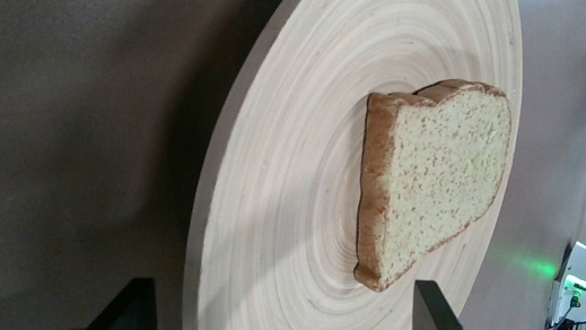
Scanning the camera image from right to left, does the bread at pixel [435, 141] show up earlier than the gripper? yes
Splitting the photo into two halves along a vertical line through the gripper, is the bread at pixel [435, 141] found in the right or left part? right
